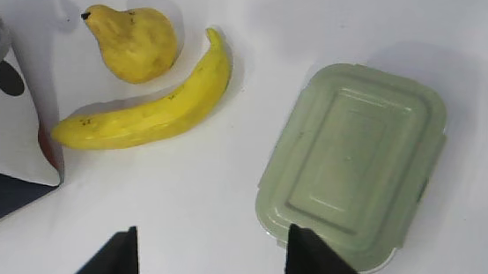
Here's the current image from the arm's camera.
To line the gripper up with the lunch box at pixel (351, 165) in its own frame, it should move 10.5 centimetres to the right and 5.3 centimetres down.
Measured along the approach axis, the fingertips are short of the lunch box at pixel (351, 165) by 18.1 centimetres.
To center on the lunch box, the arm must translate right.
